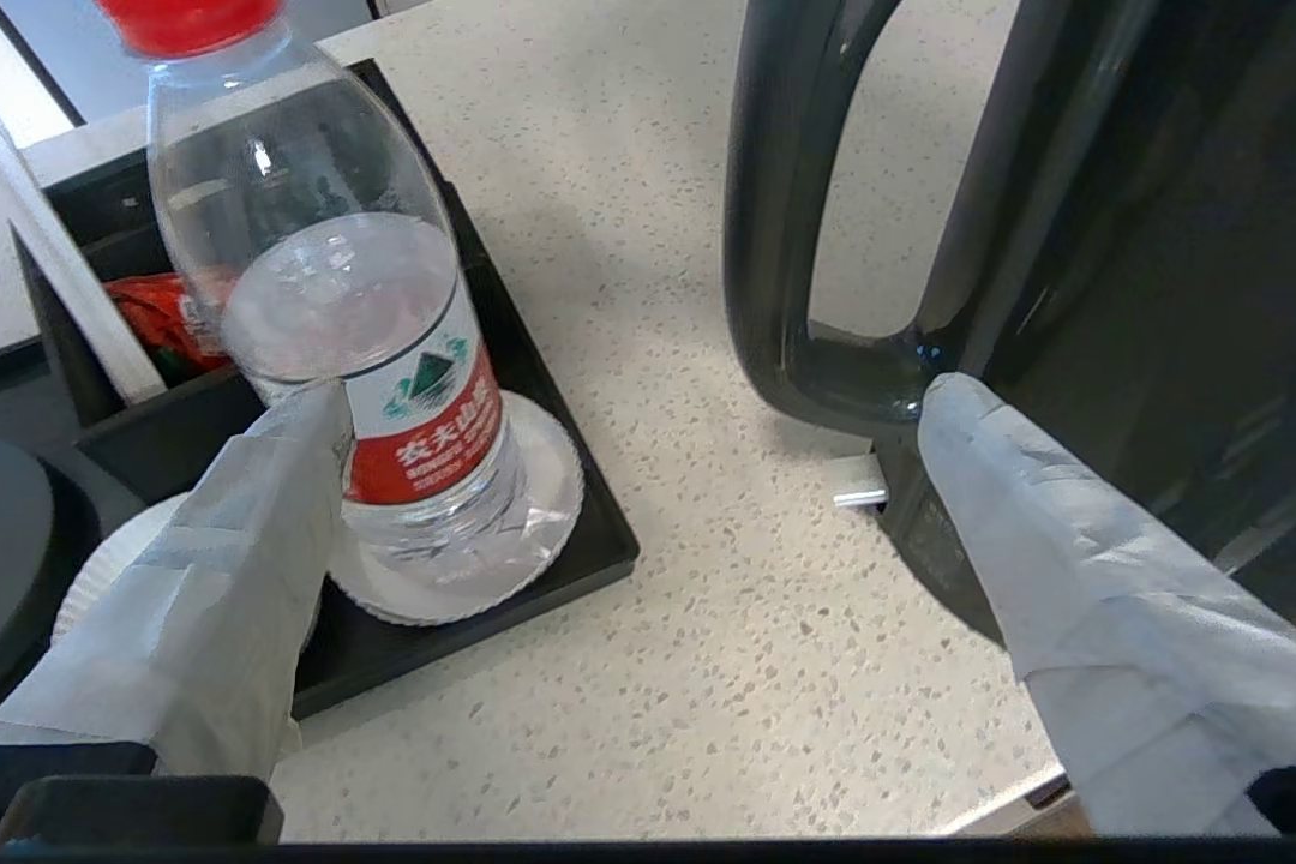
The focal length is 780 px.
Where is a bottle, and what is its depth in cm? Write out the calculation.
Position in the image: (307, 235)
Endpoints: (220, 325), (436, 190)
Apparent span = sqrt((436 - 220)^2 + (325 - 190)^2) = 255 px
True span ≈ 6.0 cm
Distance from the camera = focal length * true span / apparent span = 780 * 6.0 / 255 = 18.4 cm
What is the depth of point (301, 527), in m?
0.110
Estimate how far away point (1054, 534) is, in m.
0.096
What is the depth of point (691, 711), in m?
0.257
